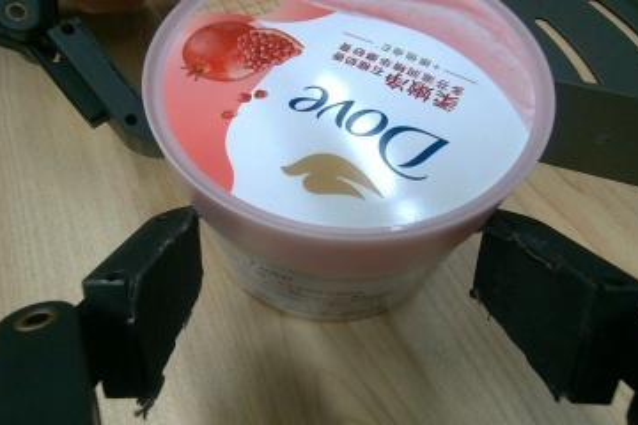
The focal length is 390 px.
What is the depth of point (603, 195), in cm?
15.8
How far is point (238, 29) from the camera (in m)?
0.08
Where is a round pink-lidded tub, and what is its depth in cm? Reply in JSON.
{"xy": [351, 115], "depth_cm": 7.4}
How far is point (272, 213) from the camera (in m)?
0.07
